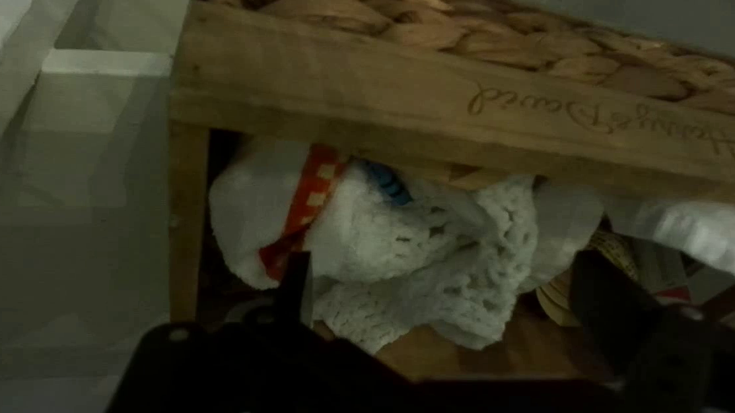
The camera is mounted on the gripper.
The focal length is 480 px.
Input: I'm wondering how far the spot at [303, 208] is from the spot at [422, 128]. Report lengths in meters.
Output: 0.077 meters.
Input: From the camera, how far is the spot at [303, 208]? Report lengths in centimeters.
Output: 19.9 centimeters.
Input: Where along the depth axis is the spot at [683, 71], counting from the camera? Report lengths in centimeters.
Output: 23.1 centimeters.
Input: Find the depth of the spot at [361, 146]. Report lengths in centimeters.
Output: 13.9 centimeters.
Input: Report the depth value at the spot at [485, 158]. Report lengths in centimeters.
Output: 15.0 centimeters.
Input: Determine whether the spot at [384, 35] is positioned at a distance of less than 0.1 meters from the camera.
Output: Nope.
